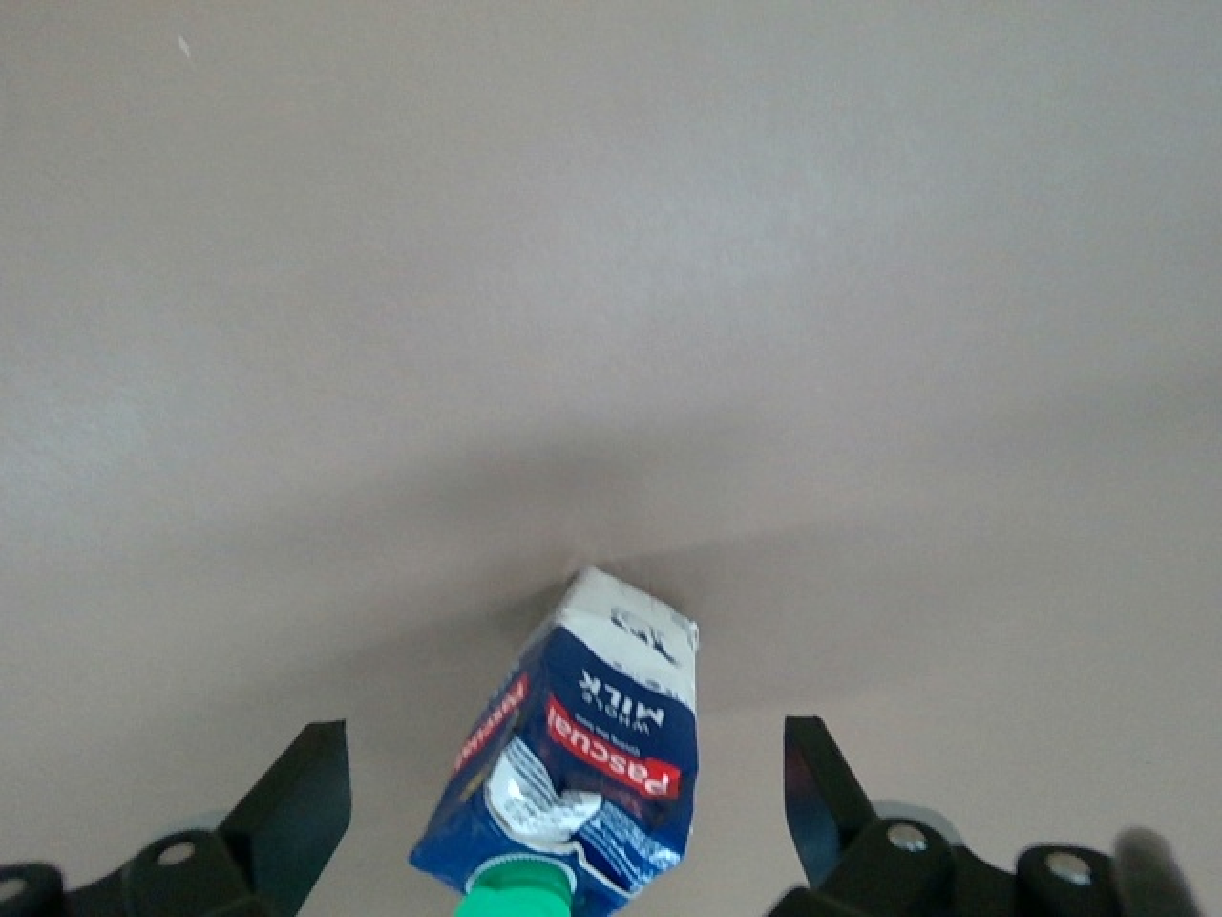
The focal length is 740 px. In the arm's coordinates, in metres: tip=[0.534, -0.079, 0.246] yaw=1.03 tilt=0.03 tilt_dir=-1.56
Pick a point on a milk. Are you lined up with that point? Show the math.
Milk: at (583, 757)
Going straight down, the gripper lands at: (602, 512)
Error right in the image ~ -0.001 m
Error up in the image ~ -0.049 m
Image right, in the arm's axes = (cos(yaw), sin(yaw)) = (cos(1.03), sin(1.03)) = (0.515, 0.857)
Image up, in the arm's axes = (-sin(yaw), cos(yaw)) = (-0.857, 0.515)
Move = error right * image right + error up * image up = -0.001 * (0.515, 0.857) + (-0.049) * (-0.857, 0.515) = (0.041, -0.026) m
New position = tip + move = (0.534, -0.079) + (0.041, -0.026) = (0.575, -0.105) m
Length of the move = sqrt(0.041**2 + (-0.026)**2) = 0.049 m
Lined up (within 0.02 m)? 0.049 >= 0.02, so no
